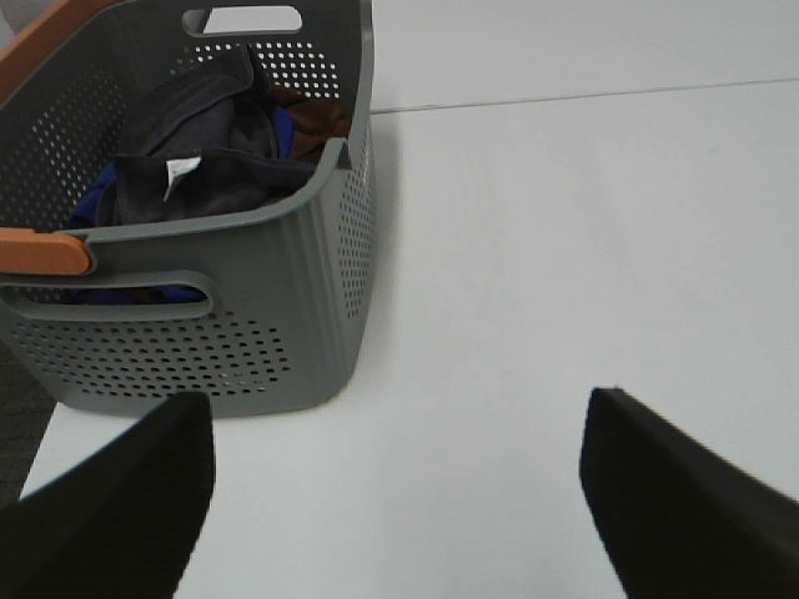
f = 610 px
Which is nearer the left edge of the frame, the small white label at (184, 169) or the orange grip at (44, 248)?
the orange grip
If a robot sorting these two by position mixed up its rule and ordered them right-to-left instead of left-to-right, which comes first, the small white label at (184, 169) or the orange grip at (44, 248)?
the small white label
